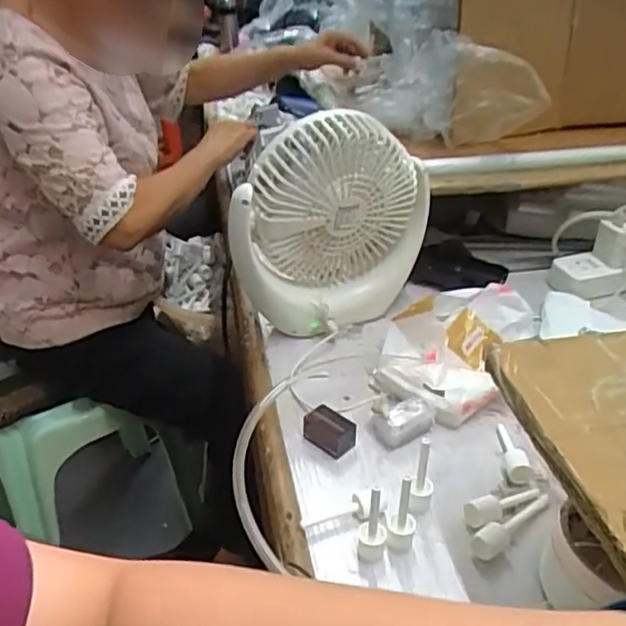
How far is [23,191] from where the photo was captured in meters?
0.809

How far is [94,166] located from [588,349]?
23.04 inches

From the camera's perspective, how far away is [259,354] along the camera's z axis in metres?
0.605

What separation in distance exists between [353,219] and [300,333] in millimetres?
128

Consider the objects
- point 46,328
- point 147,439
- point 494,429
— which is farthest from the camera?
point 147,439

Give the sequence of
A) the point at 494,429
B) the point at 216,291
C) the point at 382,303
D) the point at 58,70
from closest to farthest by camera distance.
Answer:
1. the point at 494,429
2. the point at 382,303
3. the point at 58,70
4. the point at 216,291

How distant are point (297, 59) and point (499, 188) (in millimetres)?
531

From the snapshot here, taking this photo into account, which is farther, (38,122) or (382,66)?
(382,66)

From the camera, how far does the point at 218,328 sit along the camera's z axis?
0.989 metres

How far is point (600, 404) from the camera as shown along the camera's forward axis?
343 mm

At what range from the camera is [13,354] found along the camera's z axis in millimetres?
1029

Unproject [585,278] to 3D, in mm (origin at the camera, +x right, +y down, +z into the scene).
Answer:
(302, -38, 700)

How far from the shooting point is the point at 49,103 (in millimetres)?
737

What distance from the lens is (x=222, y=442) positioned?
0.942m

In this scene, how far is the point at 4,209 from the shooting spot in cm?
83.9

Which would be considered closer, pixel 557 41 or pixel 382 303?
pixel 382 303

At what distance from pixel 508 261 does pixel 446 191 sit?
149 millimetres

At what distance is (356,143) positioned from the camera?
59.9cm

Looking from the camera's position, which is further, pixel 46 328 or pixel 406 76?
pixel 46 328

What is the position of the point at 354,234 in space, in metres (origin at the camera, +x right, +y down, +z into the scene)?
(0.040, -0.077, 0.615)

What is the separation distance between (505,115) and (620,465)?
0.549 m

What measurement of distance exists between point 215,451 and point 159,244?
1.093ft

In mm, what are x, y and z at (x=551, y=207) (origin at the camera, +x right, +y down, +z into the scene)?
(319, -141, 844)
